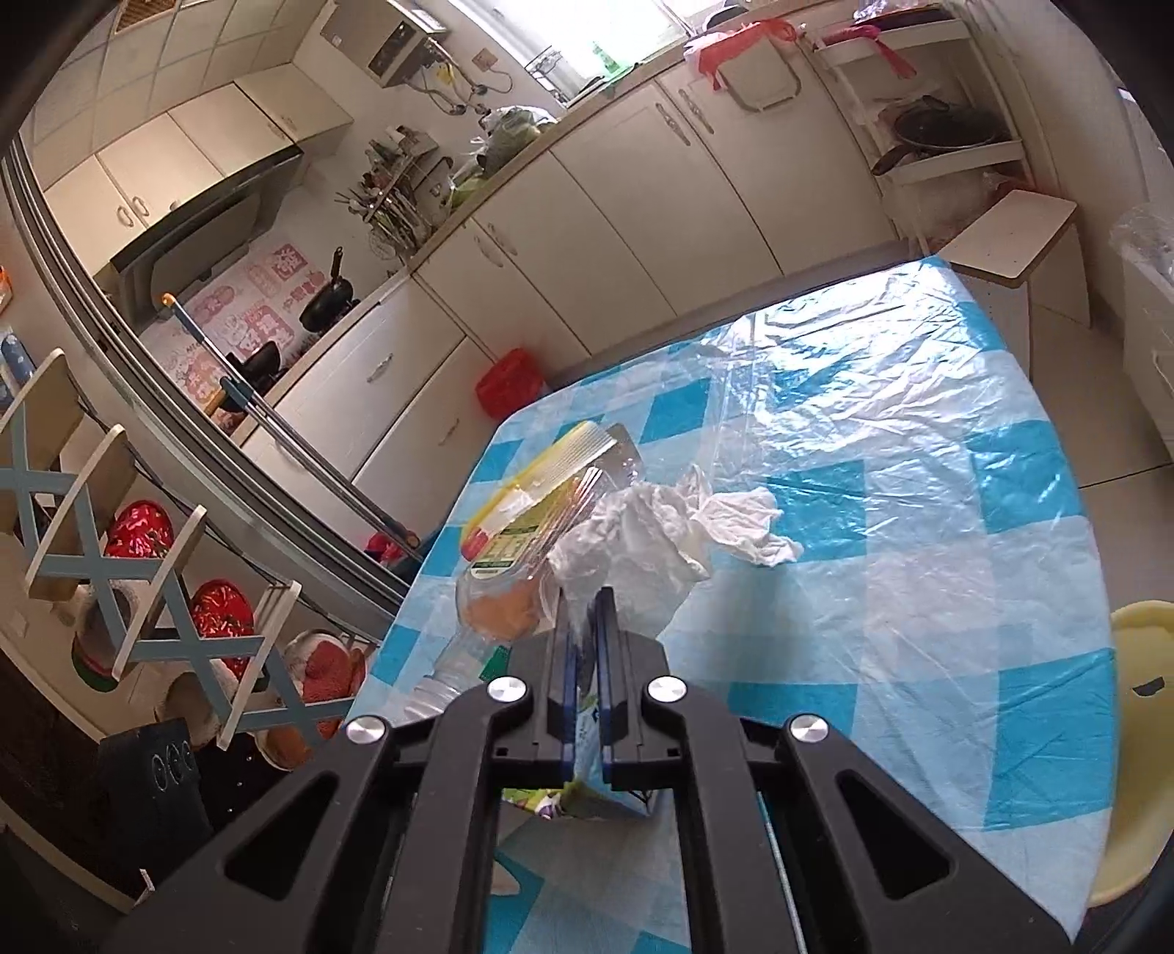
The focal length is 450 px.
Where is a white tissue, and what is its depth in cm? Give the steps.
Pixel: (646, 538)
Edge pixels: (635, 483), (691, 587)
Size in pixels = √((691 - 635)² + (587 - 483)²) = 118 px
Physical size ≈ 3.5 cm
Depth = focal length · physical size / size in pixels = 450 · 3.5 / 118 = 13.3 cm
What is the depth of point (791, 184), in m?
0.855
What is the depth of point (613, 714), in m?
0.075
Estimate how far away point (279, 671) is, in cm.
43.4
